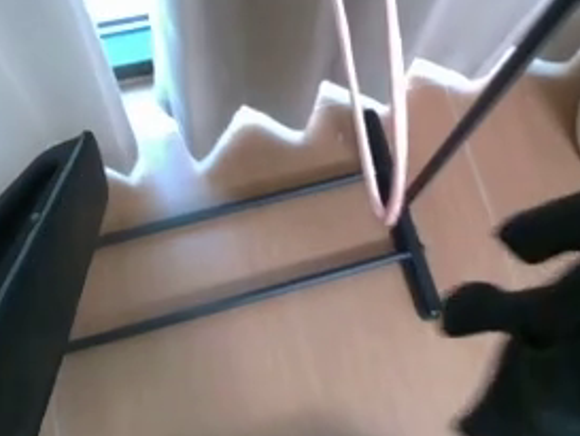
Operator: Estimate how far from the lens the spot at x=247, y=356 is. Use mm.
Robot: 1204mm
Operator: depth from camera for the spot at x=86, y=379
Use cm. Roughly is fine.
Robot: 118cm
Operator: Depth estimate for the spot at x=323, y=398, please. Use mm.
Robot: 1192mm
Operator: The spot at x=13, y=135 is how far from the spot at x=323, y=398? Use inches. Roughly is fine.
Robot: 26in
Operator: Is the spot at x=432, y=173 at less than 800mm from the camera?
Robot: no
